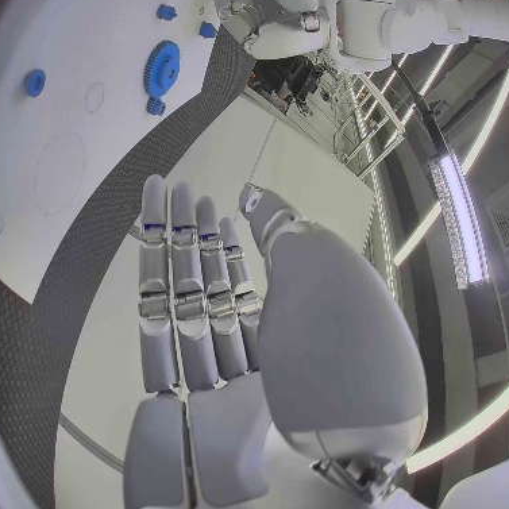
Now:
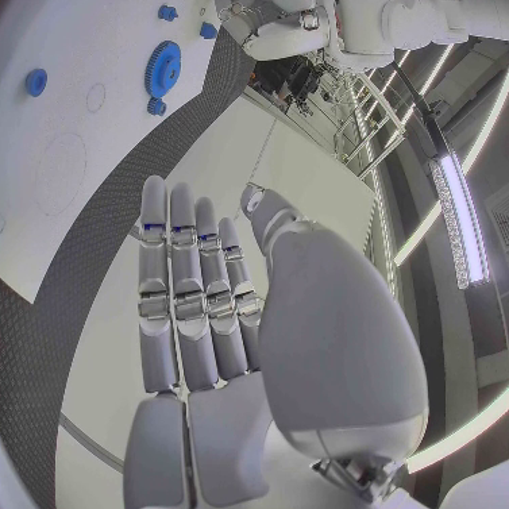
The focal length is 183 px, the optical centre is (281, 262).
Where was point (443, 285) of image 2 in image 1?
[443, 286]
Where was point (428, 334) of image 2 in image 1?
[427, 334]
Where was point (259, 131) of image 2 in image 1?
[259, 131]
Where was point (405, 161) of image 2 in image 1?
[405, 161]
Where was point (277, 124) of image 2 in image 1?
[277, 124]
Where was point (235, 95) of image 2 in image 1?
[235, 94]
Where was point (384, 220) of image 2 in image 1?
[383, 222]
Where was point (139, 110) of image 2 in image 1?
[138, 109]
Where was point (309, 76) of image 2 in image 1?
[309, 76]
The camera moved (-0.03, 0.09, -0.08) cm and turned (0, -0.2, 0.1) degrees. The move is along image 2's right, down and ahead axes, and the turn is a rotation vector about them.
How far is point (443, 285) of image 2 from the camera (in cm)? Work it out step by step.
In image 1: (443, 286)
Lens distortion: too large to triangulate
Depth ≈ 173.7 cm
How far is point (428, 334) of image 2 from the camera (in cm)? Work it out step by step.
In image 1: (427, 334)
Lens distortion: too large to triangulate
Depth ≈ 175.5 cm
